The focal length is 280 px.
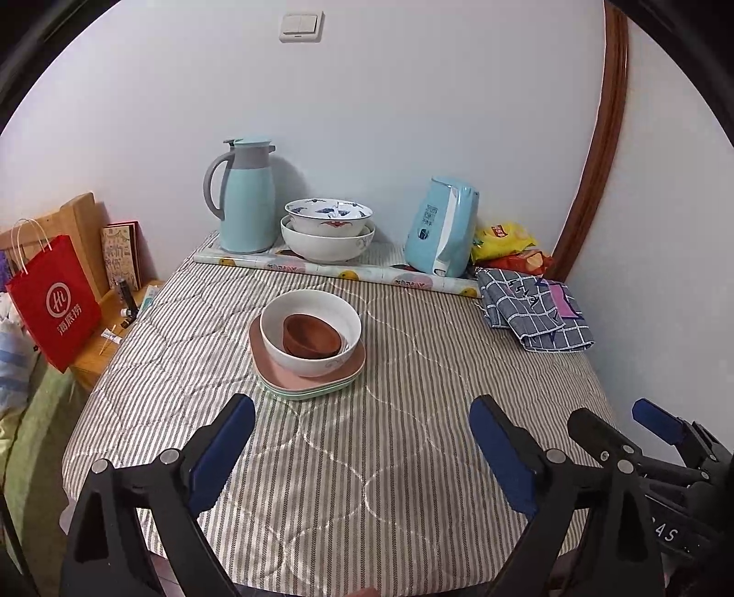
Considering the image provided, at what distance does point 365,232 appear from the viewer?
573mm

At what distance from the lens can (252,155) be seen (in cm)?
44.6

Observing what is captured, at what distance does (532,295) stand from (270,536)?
0.60 meters

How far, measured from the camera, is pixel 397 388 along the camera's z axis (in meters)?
0.37

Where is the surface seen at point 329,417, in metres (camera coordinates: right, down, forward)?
(-0.039, 0.116, 0.320)

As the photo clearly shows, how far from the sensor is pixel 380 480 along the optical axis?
269 millimetres

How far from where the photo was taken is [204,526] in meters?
0.19

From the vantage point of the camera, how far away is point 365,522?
0.757 ft

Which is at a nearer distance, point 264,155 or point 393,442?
point 393,442

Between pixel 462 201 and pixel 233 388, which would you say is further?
pixel 462 201

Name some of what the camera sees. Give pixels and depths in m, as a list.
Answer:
- white bowl (312, 301): 0.371 m

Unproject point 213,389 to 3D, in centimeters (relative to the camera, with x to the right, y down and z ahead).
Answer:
(-19.1, 8.9, 31.6)

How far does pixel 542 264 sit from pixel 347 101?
556 millimetres

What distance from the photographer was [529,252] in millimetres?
568

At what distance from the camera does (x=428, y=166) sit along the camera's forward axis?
575 millimetres

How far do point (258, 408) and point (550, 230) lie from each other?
84.6cm

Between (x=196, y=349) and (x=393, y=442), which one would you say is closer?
(x=393, y=442)

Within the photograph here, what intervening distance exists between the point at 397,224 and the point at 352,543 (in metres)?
0.65
